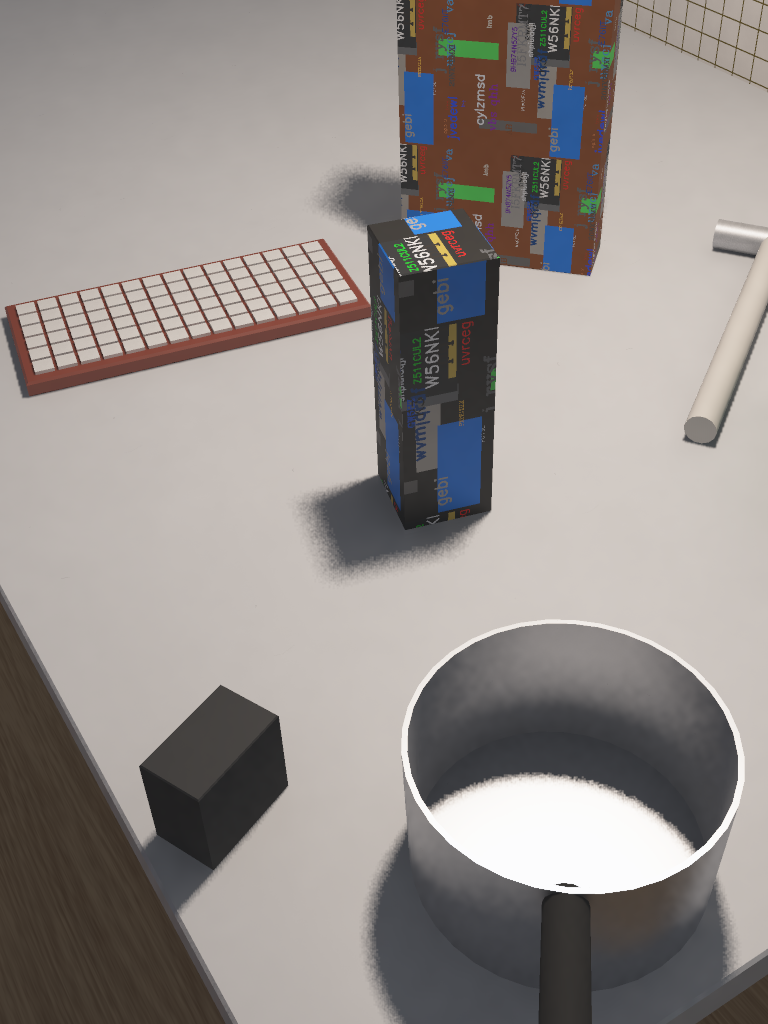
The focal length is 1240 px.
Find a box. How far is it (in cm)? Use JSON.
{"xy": [215, 776], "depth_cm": 64.9}
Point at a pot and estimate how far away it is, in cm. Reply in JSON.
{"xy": [568, 802], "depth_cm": 70.2}
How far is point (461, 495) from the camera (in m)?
0.88
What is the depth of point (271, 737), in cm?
68.1
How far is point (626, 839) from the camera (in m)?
0.68
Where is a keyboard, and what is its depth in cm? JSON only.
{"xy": [181, 315], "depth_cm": 108.1}
